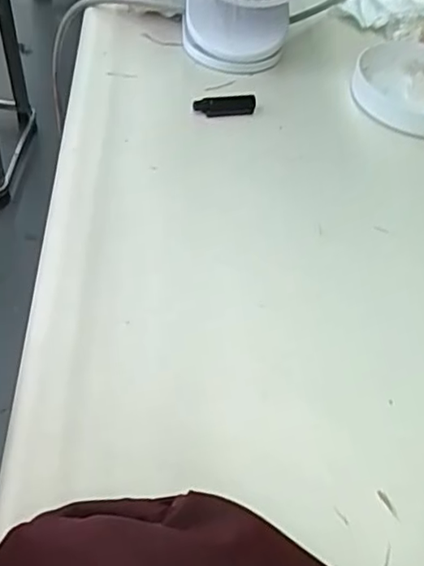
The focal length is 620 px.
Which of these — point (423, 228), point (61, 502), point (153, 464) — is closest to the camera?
point (61, 502)

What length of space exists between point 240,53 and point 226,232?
7.70 inches

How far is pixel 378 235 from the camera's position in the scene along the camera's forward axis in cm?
42.6

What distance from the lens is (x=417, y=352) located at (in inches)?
14.40

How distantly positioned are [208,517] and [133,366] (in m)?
0.103

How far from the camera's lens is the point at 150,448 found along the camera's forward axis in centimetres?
29.5

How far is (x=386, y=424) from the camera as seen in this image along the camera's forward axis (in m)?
0.331

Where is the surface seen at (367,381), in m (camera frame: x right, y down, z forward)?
(0.085, 0.055, 0.347)

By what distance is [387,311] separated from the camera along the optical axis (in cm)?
38.4

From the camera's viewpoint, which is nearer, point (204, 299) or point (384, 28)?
point (204, 299)

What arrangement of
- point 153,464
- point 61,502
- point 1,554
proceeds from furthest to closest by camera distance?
point 153,464, point 61,502, point 1,554

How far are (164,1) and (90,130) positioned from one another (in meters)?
0.181

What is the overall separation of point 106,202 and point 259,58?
21.0 centimetres

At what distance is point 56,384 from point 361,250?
22.0 centimetres

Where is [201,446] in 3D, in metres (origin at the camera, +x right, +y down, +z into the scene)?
(-0.005, 0.081, 0.303)

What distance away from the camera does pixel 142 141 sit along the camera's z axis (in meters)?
0.456

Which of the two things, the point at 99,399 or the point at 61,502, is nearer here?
the point at 61,502

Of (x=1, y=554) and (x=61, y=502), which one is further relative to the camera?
(x=61, y=502)

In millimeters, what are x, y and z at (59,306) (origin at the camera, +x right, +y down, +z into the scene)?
(-87, 13, 344)

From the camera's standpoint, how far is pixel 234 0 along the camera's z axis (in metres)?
0.513

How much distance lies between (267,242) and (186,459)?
168 millimetres

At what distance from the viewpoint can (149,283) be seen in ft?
1.201

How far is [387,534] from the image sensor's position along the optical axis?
29.2 cm
